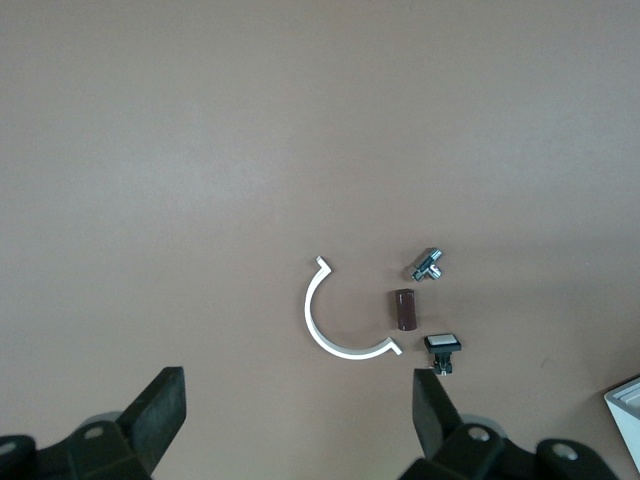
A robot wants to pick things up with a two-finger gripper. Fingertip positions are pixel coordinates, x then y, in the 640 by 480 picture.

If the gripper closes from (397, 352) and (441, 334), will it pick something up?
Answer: No

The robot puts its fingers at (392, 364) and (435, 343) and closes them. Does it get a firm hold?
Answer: No

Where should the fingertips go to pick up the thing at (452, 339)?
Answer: [[426, 367], [460, 333]]

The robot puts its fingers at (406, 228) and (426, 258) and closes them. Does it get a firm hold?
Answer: No

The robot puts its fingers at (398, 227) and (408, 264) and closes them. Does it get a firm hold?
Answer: No

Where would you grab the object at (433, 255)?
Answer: [[416, 254], [440, 280]]

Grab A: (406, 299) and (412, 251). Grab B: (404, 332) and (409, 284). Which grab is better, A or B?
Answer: B

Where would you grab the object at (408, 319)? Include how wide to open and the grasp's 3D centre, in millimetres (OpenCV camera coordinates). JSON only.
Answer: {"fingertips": [[390, 309], [419, 307]], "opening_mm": 47, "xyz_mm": [130, 103, 621]}

